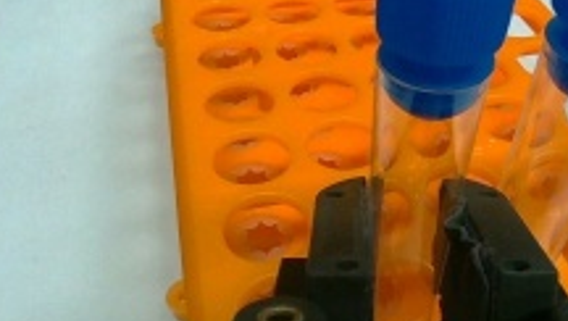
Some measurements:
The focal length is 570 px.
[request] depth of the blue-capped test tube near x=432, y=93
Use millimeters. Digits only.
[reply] 65
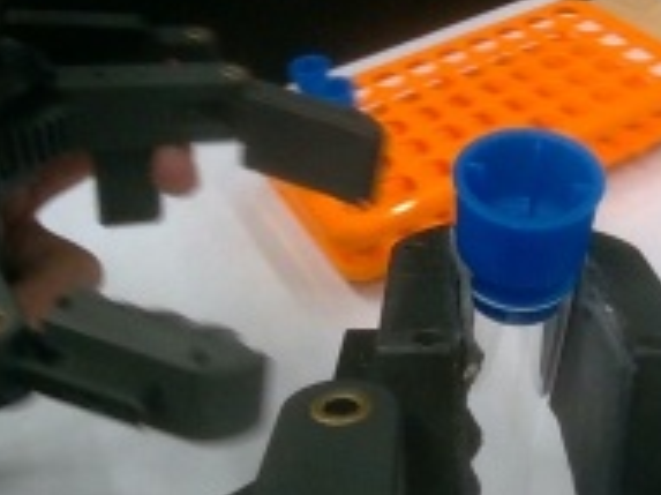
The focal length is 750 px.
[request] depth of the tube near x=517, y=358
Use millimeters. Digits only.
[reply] 87
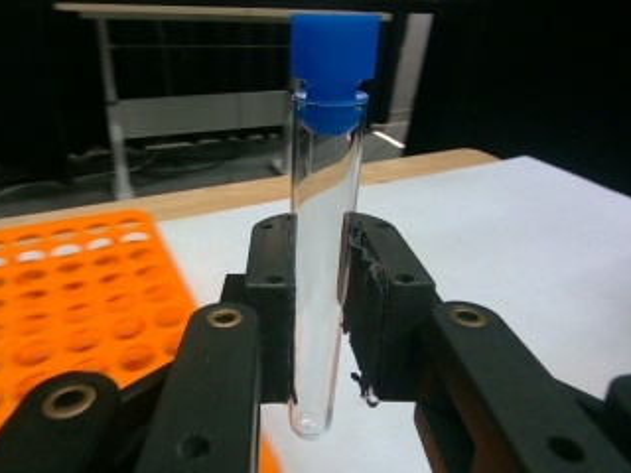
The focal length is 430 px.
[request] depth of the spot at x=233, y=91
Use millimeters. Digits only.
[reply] 2055
